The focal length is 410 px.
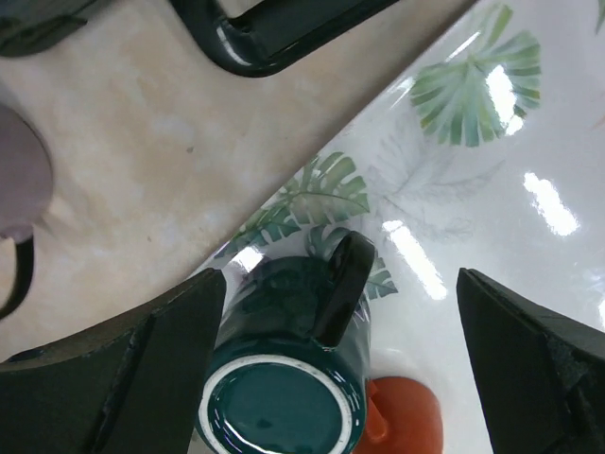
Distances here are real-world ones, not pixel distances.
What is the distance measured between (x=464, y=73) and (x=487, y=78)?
0.041 feet

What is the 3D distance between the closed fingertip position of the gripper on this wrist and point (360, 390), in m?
0.061

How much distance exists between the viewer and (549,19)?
19.5cm

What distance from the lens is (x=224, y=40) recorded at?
6.98 inches

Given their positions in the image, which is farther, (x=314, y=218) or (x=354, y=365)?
(x=314, y=218)

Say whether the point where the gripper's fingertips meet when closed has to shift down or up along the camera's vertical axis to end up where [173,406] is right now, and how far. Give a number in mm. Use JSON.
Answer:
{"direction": "down", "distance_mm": 27}

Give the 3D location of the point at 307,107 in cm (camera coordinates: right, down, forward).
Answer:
(0.3, -6.6, 22.8)

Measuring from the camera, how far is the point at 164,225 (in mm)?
259

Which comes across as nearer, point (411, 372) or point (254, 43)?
point (254, 43)

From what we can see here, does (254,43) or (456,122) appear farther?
(456,122)

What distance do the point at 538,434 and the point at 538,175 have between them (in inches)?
6.82

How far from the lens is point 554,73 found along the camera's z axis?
202 millimetres

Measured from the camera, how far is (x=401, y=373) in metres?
0.267

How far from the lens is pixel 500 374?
0.343ft

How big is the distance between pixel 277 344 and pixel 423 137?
0.439ft

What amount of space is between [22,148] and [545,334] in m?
0.261

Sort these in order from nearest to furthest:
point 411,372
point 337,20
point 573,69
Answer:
1. point 337,20
2. point 573,69
3. point 411,372

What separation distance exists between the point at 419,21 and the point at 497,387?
0.182 metres

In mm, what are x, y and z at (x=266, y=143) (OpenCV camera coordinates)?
(-20, -48, 237)

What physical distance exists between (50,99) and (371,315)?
22.6 centimetres

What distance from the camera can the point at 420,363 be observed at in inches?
10.36

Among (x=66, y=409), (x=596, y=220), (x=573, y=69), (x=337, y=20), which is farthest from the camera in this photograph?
(x=596, y=220)

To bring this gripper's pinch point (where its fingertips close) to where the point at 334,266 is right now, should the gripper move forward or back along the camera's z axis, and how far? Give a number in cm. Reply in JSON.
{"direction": "forward", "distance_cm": 6.8}

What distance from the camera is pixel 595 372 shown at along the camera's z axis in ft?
0.212

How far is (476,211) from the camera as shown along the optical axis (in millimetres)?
228

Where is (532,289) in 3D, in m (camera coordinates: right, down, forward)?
(0.142, 0.039, 0.239)

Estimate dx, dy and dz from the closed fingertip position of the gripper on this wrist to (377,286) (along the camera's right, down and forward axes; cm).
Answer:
(3.3, 1.7, 10.1)
